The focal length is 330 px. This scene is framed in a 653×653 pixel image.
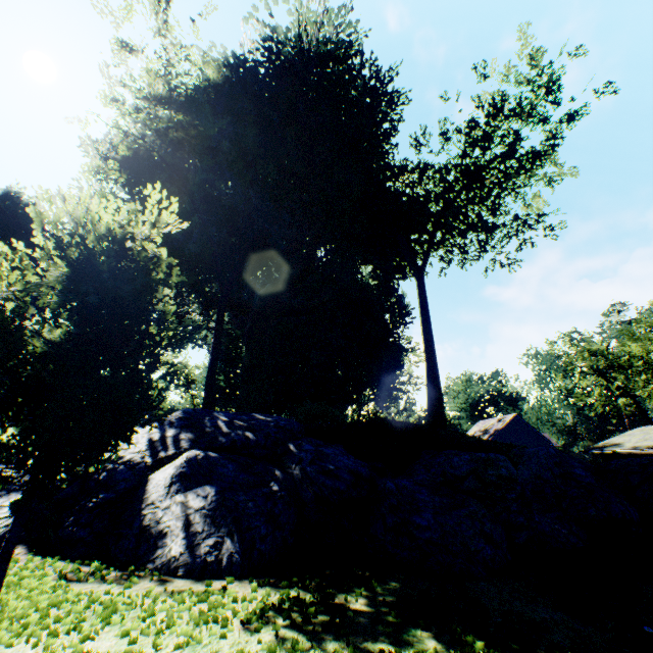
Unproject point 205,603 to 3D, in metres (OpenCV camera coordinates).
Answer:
(-1.53, 3.51, 4.14)

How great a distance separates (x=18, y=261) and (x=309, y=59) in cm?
1867

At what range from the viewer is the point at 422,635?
3578 mm

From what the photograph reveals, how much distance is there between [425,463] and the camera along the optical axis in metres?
8.59

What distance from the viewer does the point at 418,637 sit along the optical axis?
11.6ft

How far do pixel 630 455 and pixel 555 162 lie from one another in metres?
22.7

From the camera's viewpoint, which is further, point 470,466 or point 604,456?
point 604,456

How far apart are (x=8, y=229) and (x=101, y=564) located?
120 feet

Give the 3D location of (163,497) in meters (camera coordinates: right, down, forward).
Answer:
(-3.10, 3.26, 6.22)

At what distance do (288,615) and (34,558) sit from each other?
4913 millimetres

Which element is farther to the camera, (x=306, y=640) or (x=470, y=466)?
(x=470, y=466)

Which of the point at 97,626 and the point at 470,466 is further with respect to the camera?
the point at 470,466

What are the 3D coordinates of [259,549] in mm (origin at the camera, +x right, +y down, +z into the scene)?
(-1167, 3891, 5699)

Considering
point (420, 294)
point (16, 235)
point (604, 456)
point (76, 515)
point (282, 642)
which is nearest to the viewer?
point (282, 642)

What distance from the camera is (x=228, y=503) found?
6.07 meters

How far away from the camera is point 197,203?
22391 millimetres

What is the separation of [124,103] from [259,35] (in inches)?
392

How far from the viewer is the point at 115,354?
13.8 ft

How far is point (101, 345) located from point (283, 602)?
13.1 ft

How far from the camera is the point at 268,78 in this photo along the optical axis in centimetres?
1870

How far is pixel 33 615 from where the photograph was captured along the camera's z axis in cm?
353

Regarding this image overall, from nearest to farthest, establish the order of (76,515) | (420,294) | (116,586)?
1. (116,586)
2. (76,515)
3. (420,294)

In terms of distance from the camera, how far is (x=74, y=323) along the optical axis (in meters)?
3.54
